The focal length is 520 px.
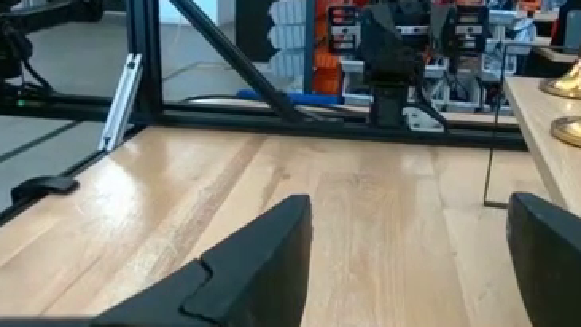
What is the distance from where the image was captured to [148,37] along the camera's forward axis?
0.768 metres

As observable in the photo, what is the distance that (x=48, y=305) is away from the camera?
1.350 feet

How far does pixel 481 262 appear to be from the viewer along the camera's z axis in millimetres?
453

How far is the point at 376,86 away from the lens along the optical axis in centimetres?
74.0

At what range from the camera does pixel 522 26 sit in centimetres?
217.5

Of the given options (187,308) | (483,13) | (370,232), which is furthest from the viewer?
(483,13)

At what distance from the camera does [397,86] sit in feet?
2.404

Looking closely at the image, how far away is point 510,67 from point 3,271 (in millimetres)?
2234

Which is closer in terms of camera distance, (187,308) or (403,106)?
(187,308)

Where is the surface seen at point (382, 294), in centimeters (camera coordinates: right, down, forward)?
(7.5, 10.4, 41.4)

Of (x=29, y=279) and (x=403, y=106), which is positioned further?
(x=403, y=106)

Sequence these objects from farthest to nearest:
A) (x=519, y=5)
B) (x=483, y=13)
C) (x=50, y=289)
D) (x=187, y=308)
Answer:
1. (x=519, y=5)
2. (x=483, y=13)
3. (x=50, y=289)
4. (x=187, y=308)

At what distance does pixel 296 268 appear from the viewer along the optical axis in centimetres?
9.4

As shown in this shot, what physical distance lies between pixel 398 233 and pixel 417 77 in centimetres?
29.9

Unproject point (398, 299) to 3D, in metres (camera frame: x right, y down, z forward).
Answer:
(0.086, 0.106, 0.407)

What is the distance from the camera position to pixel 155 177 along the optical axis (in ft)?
2.077

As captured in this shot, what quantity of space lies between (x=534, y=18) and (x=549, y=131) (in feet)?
7.321

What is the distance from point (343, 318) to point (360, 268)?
68 millimetres

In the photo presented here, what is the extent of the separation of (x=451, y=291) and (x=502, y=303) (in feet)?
0.133

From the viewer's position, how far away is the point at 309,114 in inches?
31.53

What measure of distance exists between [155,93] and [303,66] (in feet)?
7.585

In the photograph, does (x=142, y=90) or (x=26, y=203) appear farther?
(x=142, y=90)

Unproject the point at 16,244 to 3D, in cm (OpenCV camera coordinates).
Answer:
(-23.7, 7.0, 49.3)
